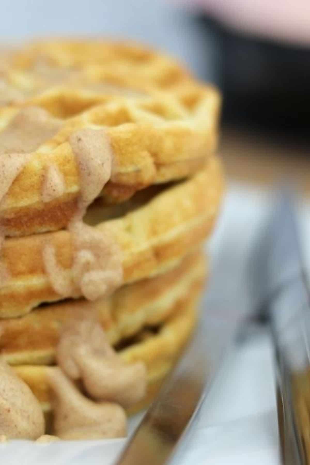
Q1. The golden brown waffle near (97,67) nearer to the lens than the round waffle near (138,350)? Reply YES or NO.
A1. NO

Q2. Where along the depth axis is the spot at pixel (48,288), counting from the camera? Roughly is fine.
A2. Maybe 34 cm.

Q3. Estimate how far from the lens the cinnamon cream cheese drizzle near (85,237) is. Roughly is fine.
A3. Estimated at 34 cm.

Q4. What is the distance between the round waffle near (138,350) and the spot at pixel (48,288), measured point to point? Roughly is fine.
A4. Around 5 cm.

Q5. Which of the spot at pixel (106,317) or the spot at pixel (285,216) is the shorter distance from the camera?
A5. The spot at pixel (106,317), I think.

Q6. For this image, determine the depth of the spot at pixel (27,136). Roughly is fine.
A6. 35 cm.

